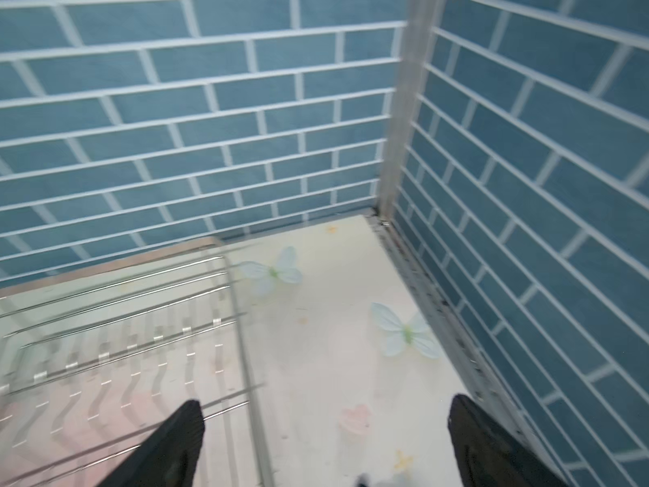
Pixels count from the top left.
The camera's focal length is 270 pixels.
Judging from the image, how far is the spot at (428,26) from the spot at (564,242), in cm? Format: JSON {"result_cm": 32}
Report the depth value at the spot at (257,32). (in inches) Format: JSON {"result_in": 14}
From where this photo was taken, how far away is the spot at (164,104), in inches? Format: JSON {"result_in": 15}
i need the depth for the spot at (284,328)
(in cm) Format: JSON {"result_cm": 41}
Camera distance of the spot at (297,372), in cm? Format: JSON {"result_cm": 37}
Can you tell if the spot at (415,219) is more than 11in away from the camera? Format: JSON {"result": true}
